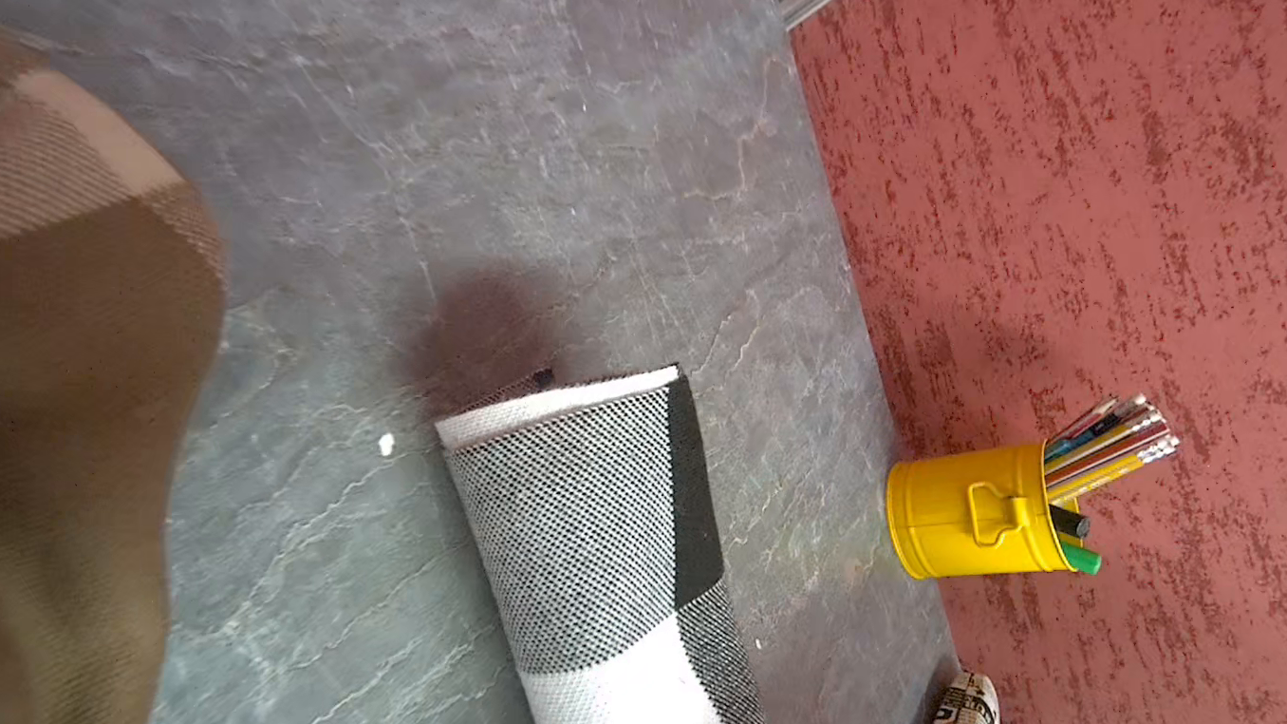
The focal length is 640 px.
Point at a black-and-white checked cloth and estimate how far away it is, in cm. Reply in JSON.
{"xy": [578, 466], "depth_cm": 19.3}
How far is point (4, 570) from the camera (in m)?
0.130
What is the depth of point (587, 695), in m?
0.207
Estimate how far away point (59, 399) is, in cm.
13.9
